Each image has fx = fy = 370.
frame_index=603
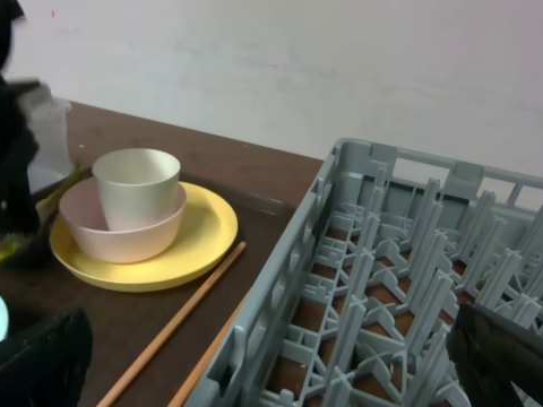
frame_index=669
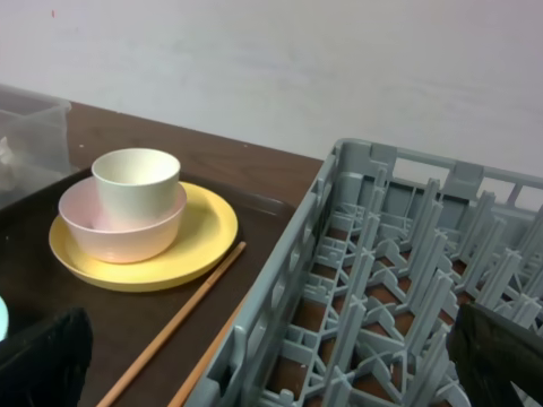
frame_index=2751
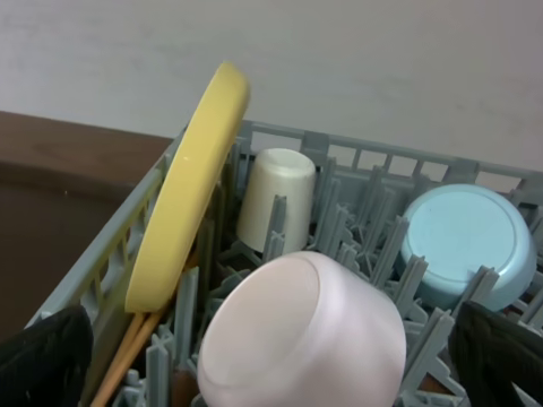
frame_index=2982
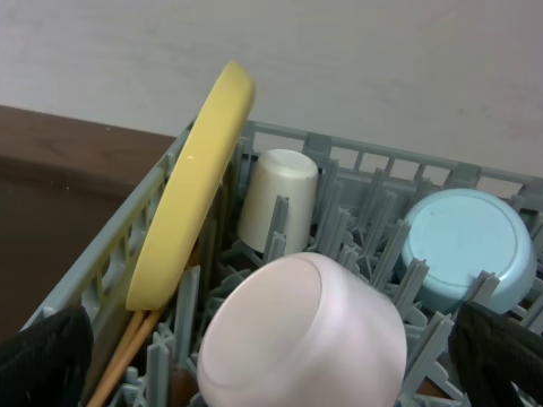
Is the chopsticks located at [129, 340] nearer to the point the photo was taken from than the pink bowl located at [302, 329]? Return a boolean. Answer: false
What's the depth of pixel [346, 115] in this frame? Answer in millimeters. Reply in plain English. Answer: Measured from the camera, pixel [346, 115] is 588mm away.
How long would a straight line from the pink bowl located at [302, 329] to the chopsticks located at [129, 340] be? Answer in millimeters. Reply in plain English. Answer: In the real scene, the pink bowl located at [302, 329] and the chopsticks located at [129, 340] are separated by 136mm, point to point.
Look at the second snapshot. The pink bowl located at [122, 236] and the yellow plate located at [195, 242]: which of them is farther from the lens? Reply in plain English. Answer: Of the two, the pink bowl located at [122, 236] and the yellow plate located at [195, 242], the farther is the yellow plate.
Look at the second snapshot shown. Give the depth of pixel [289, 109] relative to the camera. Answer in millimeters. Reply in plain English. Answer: From where the picture was taken, pixel [289, 109] is about 608mm away.
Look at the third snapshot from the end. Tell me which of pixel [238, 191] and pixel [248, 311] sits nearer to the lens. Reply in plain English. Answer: Comparing how far pixel [238, 191] and pixel [248, 311] are from the camera, the nearer is pixel [248, 311].
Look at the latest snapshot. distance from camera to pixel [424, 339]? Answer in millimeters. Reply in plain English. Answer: The depth of pixel [424, 339] is 242mm.
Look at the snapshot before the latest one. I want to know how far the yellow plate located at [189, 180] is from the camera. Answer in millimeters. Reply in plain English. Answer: The distance between the lens and the yellow plate located at [189, 180] is 176mm.
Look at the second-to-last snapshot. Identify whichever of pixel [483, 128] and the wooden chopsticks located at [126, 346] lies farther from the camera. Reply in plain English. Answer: Of pixel [483, 128] and the wooden chopsticks located at [126, 346], the one farther from the camera is pixel [483, 128].
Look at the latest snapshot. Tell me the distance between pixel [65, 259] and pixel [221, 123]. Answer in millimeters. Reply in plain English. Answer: Straight-line distance, pixel [65, 259] to pixel [221, 123]: 232mm.
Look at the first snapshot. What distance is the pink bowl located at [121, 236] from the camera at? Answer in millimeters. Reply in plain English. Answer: The pink bowl located at [121, 236] appears at a camera distance of 316mm.
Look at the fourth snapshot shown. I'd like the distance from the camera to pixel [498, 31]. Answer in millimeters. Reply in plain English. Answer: Looking through the camera, pixel [498, 31] is about 525mm away.
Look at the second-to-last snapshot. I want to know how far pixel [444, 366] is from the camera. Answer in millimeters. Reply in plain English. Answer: From the lens, pixel [444, 366] is about 278mm away.
